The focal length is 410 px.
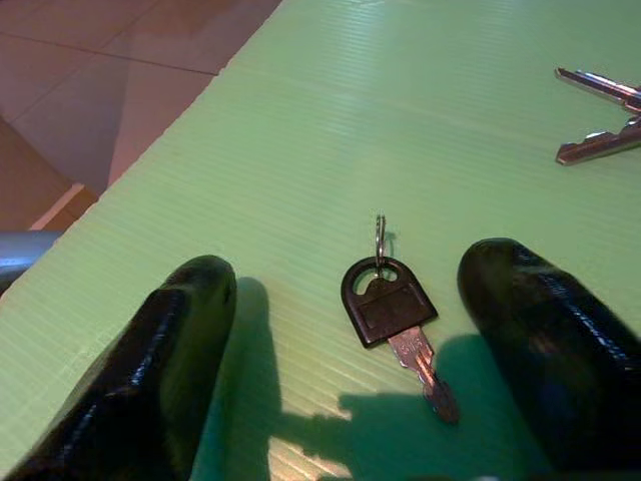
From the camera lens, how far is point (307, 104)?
15.9 centimetres

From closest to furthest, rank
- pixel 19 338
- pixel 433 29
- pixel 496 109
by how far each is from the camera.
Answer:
pixel 19 338 → pixel 496 109 → pixel 433 29

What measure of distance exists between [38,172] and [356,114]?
2.837 feet

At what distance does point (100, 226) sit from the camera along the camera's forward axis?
136 mm

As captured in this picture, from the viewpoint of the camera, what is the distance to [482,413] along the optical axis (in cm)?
9.0

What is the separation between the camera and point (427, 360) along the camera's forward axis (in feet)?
0.320

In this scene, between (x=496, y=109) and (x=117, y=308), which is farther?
(x=496, y=109)

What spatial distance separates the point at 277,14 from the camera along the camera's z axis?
200 millimetres

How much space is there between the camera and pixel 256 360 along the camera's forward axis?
10.3 centimetres

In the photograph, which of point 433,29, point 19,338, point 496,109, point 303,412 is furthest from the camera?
point 433,29

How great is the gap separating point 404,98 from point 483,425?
0.375ft

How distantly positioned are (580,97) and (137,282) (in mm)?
160

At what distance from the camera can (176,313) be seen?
71 millimetres

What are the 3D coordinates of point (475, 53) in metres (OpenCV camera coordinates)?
(0.062, -0.075, 0.163)

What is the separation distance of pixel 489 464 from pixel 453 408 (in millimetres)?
12

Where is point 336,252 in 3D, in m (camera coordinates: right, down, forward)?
(0.004, 0.004, 0.119)

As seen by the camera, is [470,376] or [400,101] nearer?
[470,376]

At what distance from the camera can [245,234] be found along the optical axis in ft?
0.416

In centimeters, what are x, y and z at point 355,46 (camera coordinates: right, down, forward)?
(1.5, -8.4, 17.7)

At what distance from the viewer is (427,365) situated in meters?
0.097

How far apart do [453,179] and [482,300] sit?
4.9 cm

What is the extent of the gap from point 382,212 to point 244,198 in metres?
0.046

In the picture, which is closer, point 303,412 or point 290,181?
point 303,412
